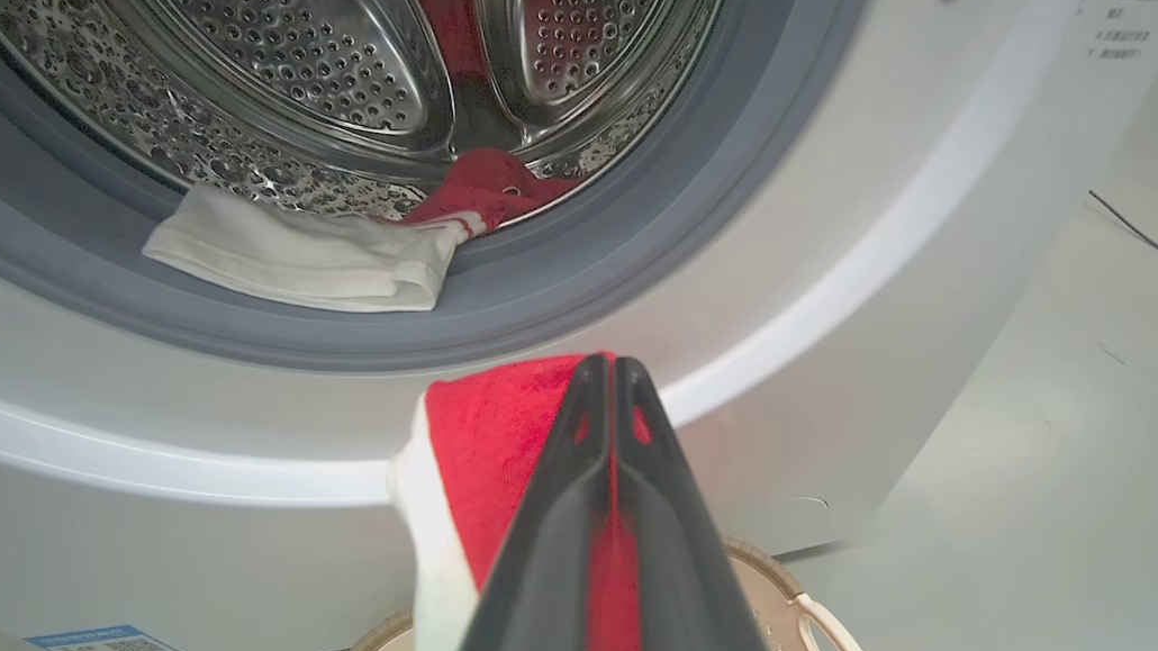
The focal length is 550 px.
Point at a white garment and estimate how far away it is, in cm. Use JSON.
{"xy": [354, 264], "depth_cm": 22.6}
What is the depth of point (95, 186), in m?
0.199
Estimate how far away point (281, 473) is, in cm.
26.2
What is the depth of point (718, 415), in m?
0.305
